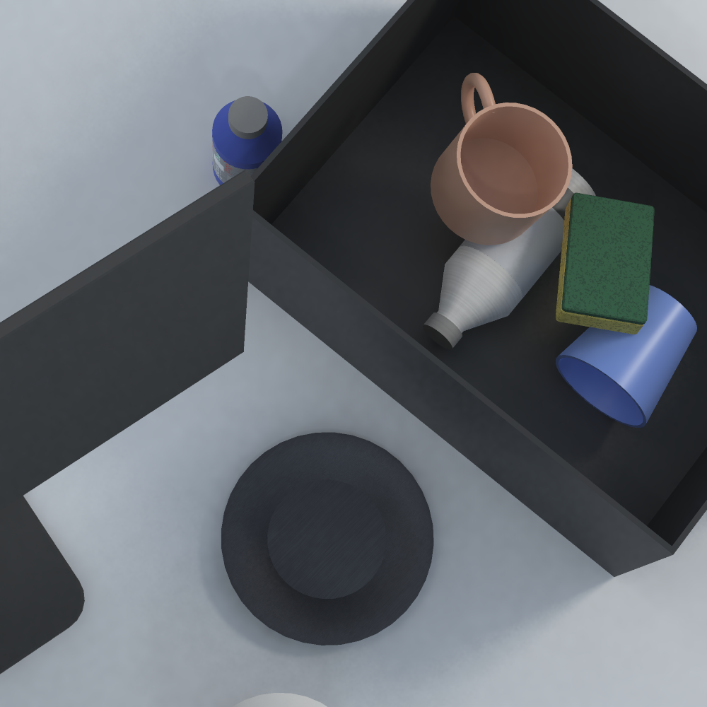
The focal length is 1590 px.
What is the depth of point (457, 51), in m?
1.356
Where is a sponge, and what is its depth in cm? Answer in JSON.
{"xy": [605, 264], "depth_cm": 121.7}
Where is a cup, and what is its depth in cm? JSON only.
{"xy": [630, 361], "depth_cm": 121.8}
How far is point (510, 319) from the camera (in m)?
1.306
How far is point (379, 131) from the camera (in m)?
1.334
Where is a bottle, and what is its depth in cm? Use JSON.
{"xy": [243, 137], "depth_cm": 121.7}
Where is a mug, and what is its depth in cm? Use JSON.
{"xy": [499, 169], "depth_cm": 125.5}
